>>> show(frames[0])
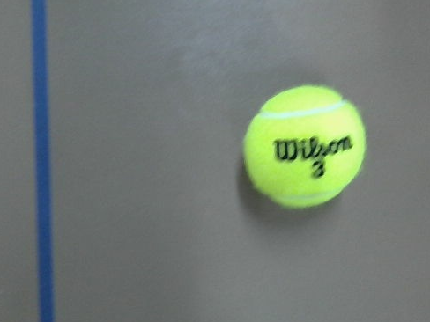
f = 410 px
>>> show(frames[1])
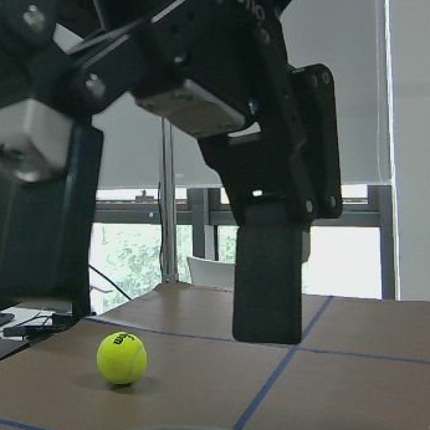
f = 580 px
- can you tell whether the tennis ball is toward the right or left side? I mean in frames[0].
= right
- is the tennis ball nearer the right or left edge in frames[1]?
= left
